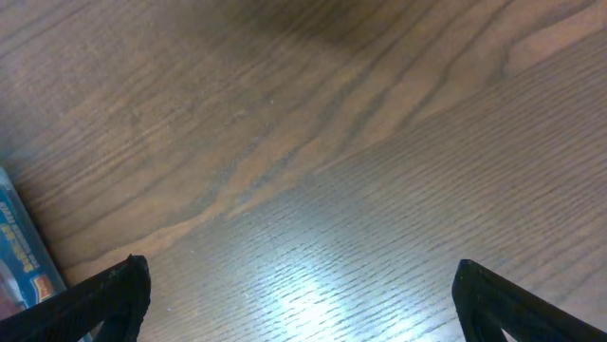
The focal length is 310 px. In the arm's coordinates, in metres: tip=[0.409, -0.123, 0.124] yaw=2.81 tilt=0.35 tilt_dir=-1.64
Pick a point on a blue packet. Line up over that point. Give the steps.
Blue packet: pixel (30, 278)
Going straight down, the gripper lands at: (319, 200)
Error right in the picture: about -0.222 m
Error up in the picture: about -0.063 m
Picture right, in the arm's axes = (cos(yaw), sin(yaw)) = (cos(2.81), sin(2.81)) = (-0.946, 0.326)
Picture up, in the arm's axes = (-sin(yaw), cos(yaw)) = (-0.326, -0.946)
Move = error right * picture right + error up * picture up = -0.222 * (-0.946, 0.326) + (-0.063) * (-0.326, -0.946) = (0.231, -0.013) m
Target = tip + move = (0.409, -0.123) + (0.231, -0.013) = (0.640, -0.136) m
Distance to move = sqrt(0.231^2 + (-0.013)^2) = 0.231 m
Lined up before the move (within 0.02 m)? 0.231 >= 0.02, so no
